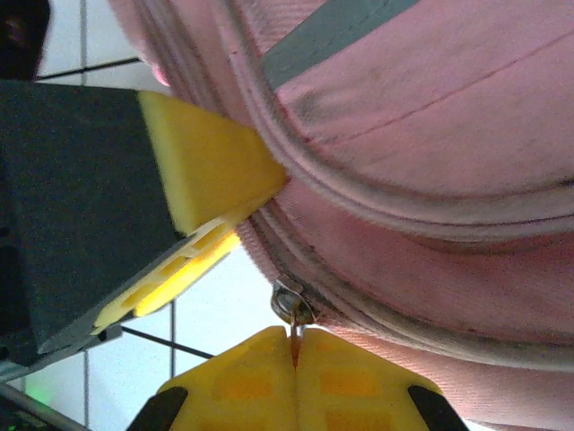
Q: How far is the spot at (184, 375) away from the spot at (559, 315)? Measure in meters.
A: The distance of the spot at (184, 375) from the spot at (559, 315) is about 0.081 m.
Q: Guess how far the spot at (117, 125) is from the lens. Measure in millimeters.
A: The spot at (117, 125) lies at roughly 75 mm from the camera.
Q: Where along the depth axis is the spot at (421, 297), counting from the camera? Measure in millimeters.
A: The spot at (421, 297) appears at a camera distance of 92 mm.
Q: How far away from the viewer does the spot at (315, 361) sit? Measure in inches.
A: From where the picture was taken, the spot at (315, 361) is about 2.9 in away.
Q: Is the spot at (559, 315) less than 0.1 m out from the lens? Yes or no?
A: Yes.
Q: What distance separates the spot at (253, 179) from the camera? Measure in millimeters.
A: The camera is separated from the spot at (253, 179) by 91 mm.
